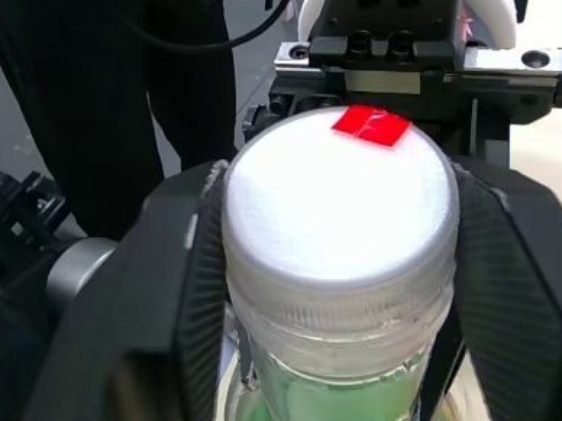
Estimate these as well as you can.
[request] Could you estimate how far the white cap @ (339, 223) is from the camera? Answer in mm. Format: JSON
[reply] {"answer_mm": 83}
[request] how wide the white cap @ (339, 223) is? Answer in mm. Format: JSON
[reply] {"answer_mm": 34}
